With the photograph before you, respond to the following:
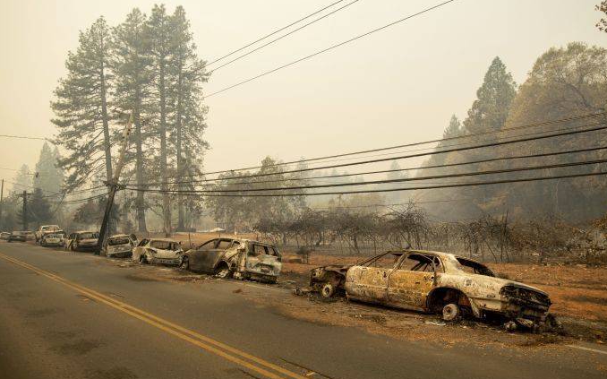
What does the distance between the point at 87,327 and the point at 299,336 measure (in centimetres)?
397

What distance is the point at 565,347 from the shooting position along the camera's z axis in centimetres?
601

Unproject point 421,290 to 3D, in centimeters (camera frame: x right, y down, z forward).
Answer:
(255, 220, 812)

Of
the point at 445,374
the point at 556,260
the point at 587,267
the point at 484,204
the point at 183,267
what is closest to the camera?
the point at 445,374

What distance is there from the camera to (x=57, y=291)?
10857 mm

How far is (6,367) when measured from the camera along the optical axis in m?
5.19

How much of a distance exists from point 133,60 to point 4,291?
4835cm

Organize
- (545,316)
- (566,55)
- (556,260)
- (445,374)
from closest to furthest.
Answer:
(445,374)
(545,316)
(556,260)
(566,55)

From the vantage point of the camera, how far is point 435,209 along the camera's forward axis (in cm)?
7611

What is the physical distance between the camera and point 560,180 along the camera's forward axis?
151 feet

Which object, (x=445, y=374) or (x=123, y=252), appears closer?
(x=445, y=374)

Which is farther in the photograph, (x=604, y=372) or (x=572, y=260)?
(x=572, y=260)

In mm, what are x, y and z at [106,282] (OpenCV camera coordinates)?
(-6443, 3044, 12525)

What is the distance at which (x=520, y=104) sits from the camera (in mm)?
47881

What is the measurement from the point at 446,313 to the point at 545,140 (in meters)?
45.8

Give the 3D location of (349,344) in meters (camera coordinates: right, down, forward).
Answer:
(0.75, 2.50, 6.08)

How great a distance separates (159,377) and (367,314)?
4.78m

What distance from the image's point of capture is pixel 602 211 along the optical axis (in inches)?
1709

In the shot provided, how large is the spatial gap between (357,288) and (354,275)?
0.34 metres

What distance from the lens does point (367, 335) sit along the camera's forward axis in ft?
21.7

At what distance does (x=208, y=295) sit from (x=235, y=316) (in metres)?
2.82

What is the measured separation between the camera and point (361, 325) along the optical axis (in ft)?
24.1
